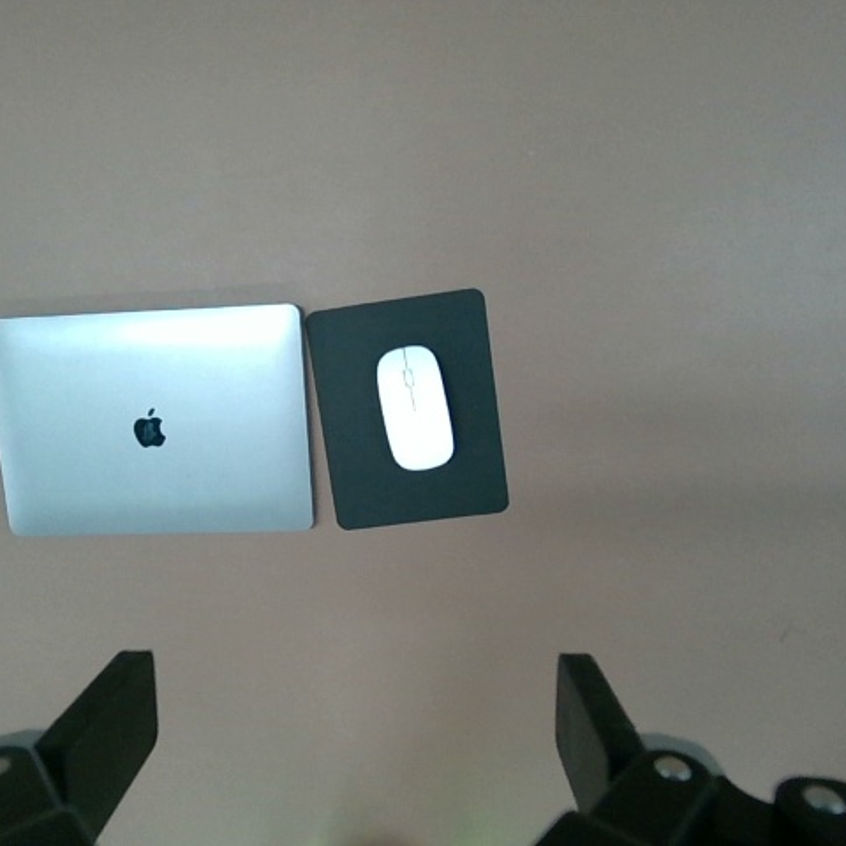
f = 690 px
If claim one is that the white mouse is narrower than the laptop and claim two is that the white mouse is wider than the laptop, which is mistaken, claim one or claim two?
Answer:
Claim two.
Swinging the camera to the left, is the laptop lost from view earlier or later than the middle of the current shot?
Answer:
Later.
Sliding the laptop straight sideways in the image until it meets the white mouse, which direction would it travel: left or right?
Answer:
Right.
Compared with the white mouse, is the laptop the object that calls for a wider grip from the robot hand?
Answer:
Yes.
